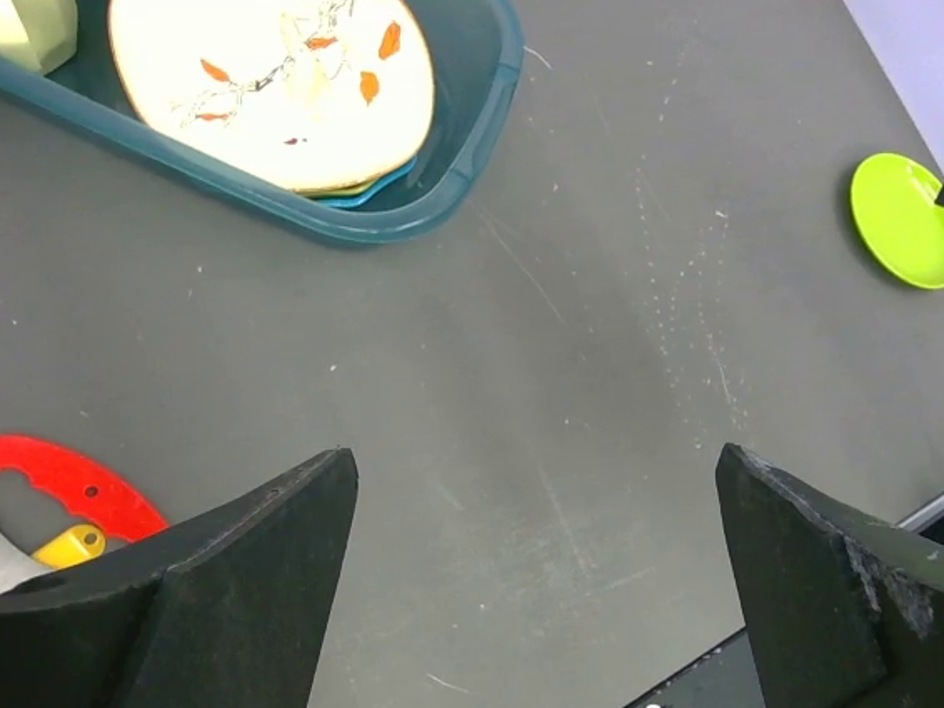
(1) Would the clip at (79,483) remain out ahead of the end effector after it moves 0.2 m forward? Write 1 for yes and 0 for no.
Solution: 0
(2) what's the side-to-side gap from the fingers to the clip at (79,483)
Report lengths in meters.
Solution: left: 0.258
